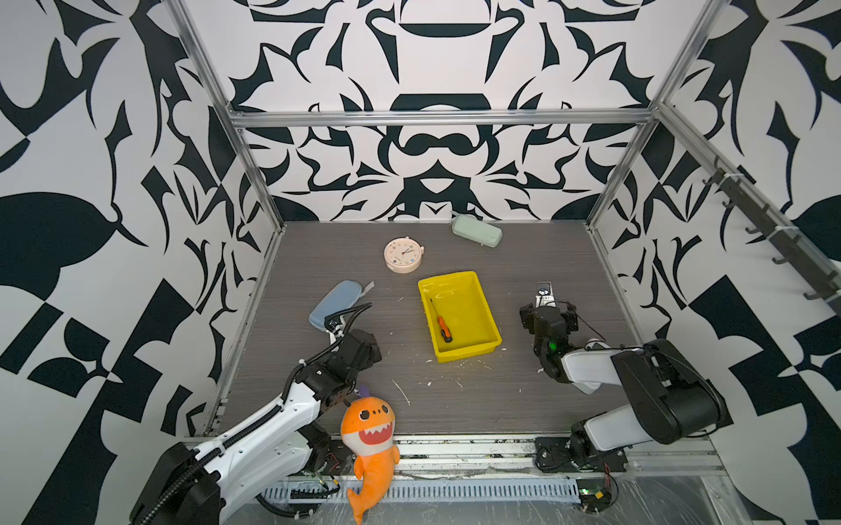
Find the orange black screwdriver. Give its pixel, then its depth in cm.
(447, 335), 92.4 cm
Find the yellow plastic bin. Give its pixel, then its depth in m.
(460, 299), 1.004 m
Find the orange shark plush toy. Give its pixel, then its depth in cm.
(367, 423), 72.2 cm
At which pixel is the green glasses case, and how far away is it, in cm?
(491, 235), 116.4 cm
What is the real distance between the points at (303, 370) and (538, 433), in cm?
56.8
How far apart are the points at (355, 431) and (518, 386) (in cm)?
41.9
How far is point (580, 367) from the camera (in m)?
0.63
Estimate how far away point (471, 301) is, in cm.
101.5
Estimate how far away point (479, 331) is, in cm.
95.6
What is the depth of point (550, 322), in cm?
71.1
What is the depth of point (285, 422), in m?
0.52
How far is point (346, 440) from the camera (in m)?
0.71
